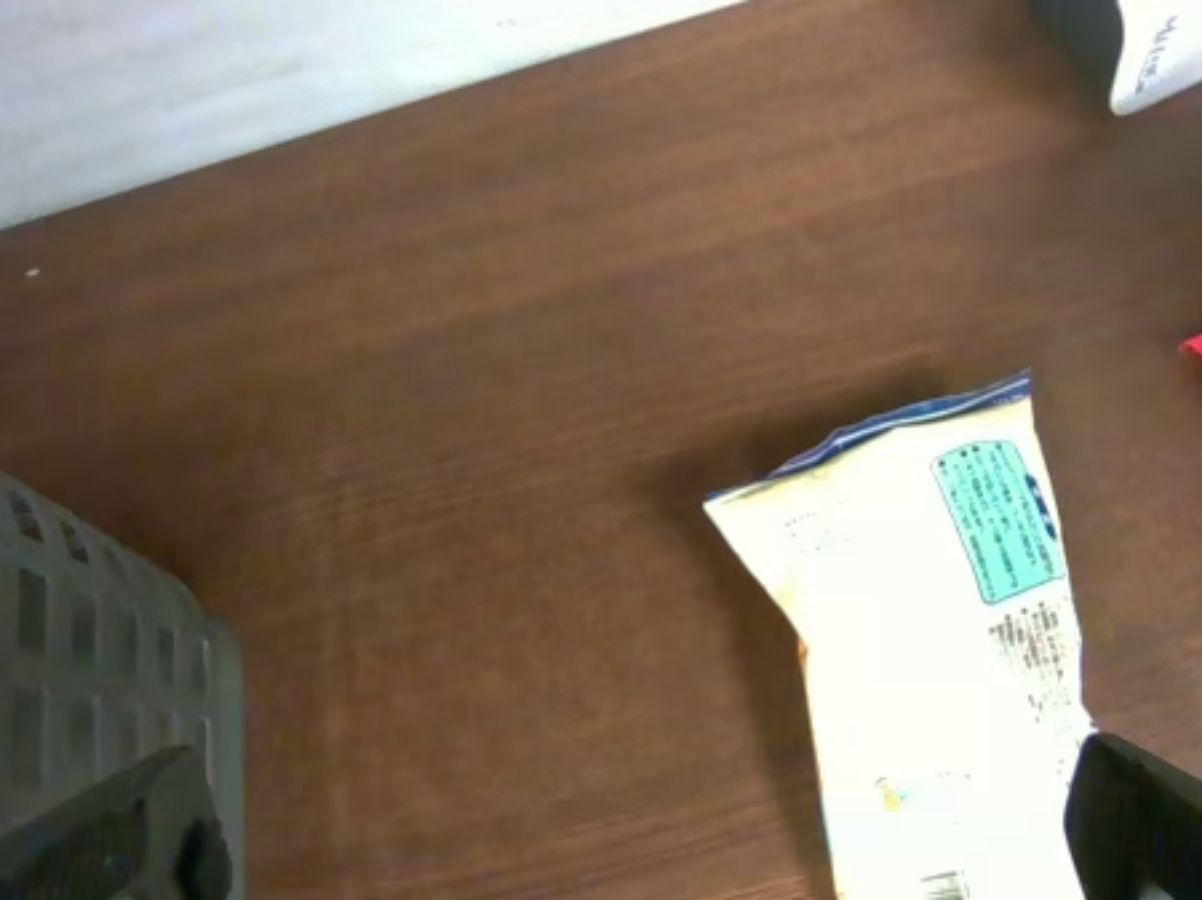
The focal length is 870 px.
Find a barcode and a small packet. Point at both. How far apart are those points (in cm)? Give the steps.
Barcode: at (944, 885), depth ≈ 30.5 cm
Small packet: at (890, 535), depth ≈ 32.5 cm
Gap across the image ≈ 12.3 cm
Depth gap = 32.5 - 30.5 = 2.0 cm
Straight-line distance = sqrt(gap across the image^2 + depth gap^2) = sqrt(12.3^2 + 2.0^2) = 12.5 cm
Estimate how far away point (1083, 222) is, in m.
0.40
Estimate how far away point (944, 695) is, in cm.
31.1
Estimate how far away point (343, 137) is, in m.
0.49
